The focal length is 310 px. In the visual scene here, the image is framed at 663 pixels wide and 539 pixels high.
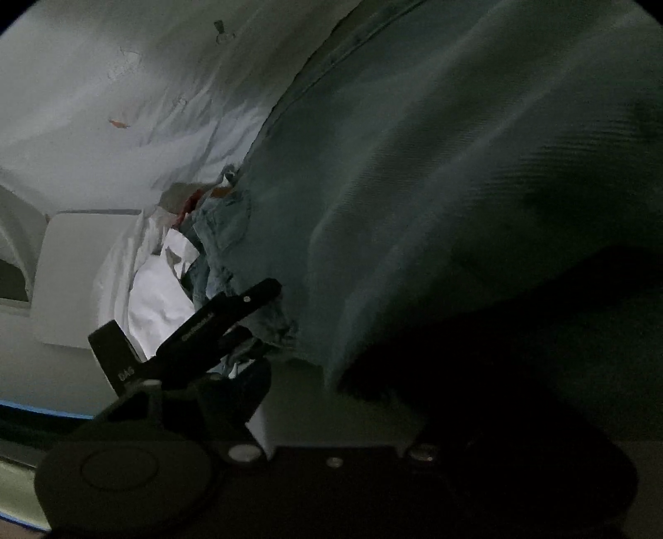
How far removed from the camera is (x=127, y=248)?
568mm

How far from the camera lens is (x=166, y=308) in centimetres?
50.0

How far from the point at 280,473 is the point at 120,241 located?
752mm

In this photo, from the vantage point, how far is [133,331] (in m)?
0.506

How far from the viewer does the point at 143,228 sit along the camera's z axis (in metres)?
0.579

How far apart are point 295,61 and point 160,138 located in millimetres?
334

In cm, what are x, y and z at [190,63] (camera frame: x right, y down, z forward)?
(-20.1, -30.8, 30.1)

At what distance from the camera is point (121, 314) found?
0.519 metres

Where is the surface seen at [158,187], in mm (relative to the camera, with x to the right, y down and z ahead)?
(-467, -264, 672)

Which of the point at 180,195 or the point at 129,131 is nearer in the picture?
the point at 129,131

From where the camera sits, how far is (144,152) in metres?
0.516

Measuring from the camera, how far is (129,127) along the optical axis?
421 millimetres

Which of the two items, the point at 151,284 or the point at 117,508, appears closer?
the point at 117,508

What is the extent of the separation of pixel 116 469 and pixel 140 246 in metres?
0.661

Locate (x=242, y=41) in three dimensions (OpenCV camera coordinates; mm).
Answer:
(-118, -304, 275)

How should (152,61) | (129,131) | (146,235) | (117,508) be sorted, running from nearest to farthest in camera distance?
(117,508) → (152,61) → (129,131) → (146,235)

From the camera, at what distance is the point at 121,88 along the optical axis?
1.041ft

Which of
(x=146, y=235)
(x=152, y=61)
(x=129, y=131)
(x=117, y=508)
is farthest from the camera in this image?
(x=146, y=235)

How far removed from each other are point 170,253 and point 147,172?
310 millimetres

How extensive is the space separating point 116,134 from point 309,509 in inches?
26.70

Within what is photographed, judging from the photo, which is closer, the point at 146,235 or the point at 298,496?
the point at 298,496

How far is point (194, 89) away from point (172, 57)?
77mm

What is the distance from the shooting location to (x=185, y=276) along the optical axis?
459 millimetres
